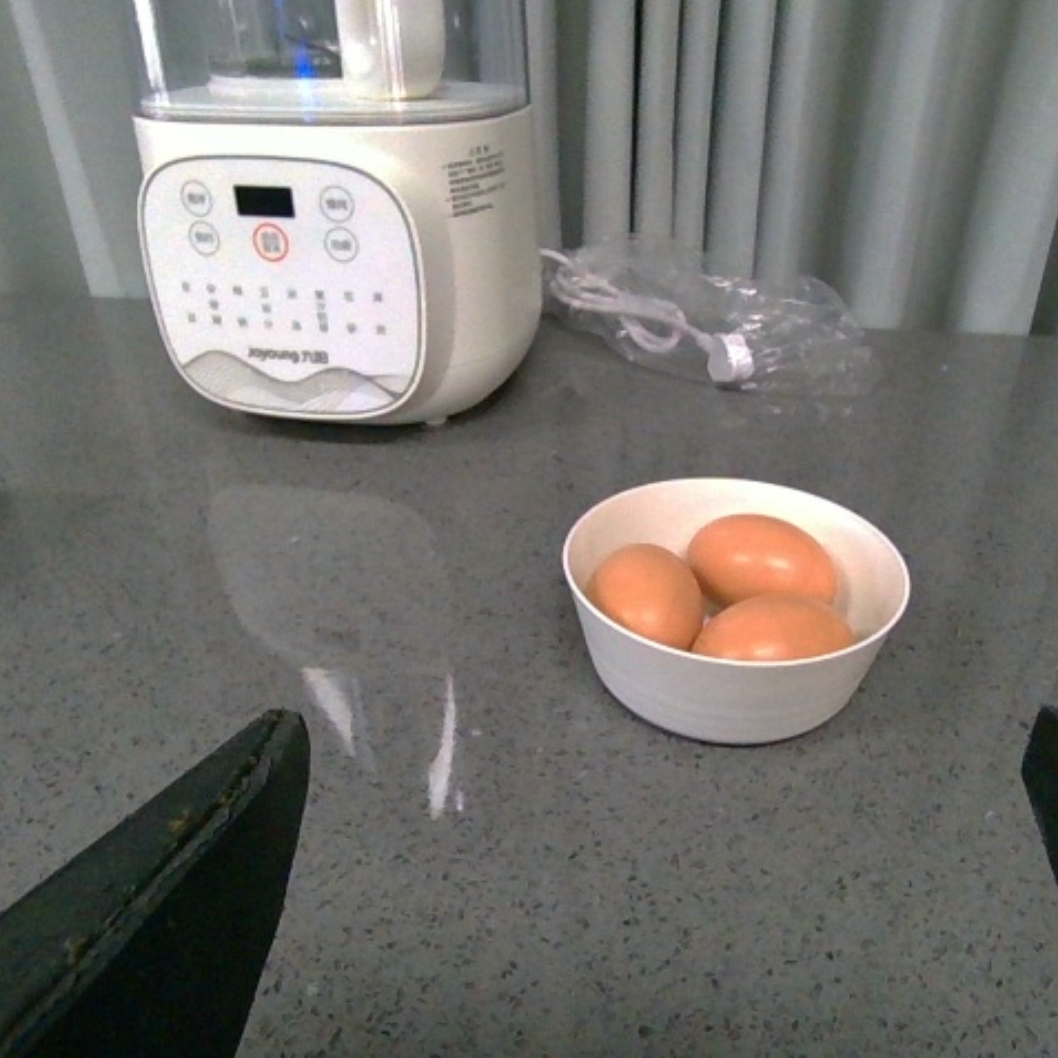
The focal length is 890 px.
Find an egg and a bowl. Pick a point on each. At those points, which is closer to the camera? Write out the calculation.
Egg: pixel (644, 586), depth ≈ 30.3 cm
Bowl: pixel (721, 702), depth ≈ 27.5 cm
Compare the depths: 27.5 < 30.3
Closer: bowl
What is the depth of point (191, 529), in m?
0.42
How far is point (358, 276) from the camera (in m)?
0.43
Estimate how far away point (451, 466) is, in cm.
47.5
